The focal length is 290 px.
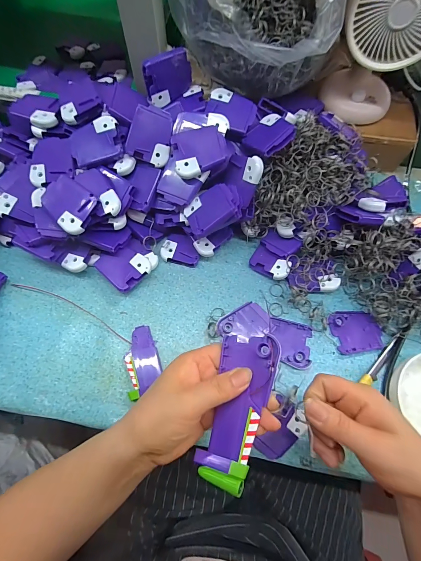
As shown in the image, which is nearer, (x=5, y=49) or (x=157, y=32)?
(x=157, y=32)

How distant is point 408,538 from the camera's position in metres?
0.249

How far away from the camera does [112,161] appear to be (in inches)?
14.03

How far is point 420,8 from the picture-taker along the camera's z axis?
11.76 inches

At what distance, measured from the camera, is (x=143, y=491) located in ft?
1.153

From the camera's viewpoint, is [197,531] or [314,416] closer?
[314,416]

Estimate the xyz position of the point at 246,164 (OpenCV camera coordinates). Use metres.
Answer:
(0.041, -0.135, 0.336)

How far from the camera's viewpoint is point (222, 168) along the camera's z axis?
362 millimetres

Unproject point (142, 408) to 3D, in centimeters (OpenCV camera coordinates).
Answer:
(-5.3, 10.1, 22.8)

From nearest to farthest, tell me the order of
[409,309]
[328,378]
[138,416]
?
[138,416] < [328,378] < [409,309]

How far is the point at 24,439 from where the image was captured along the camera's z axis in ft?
2.222

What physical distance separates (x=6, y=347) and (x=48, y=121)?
0.283 metres

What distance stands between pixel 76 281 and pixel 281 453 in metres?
0.318

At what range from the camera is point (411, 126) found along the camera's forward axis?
0.413 metres

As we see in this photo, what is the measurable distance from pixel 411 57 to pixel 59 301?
0.510 meters

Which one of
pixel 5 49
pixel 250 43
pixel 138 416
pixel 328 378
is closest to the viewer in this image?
pixel 138 416

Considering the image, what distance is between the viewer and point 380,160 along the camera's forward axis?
45.0 centimetres

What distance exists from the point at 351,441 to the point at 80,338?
30.1 cm

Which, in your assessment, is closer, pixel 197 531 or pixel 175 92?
pixel 197 531

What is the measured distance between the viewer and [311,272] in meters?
0.373

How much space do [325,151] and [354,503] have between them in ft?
1.632

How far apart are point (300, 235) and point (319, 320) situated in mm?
110

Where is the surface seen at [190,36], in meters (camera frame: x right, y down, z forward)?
(-0.024, -0.291, 0.347)
